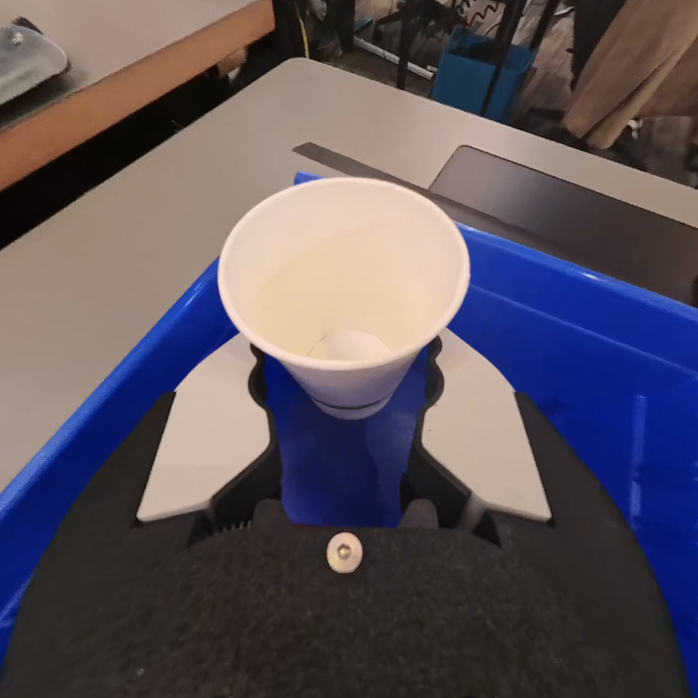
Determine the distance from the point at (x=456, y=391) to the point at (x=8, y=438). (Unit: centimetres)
26.4 cm
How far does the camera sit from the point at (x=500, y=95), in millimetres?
1434 mm
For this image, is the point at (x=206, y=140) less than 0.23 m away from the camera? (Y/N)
N
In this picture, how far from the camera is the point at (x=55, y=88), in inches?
10.3 in
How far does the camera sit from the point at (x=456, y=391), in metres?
0.088 m
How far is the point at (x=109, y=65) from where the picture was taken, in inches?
11.1 in
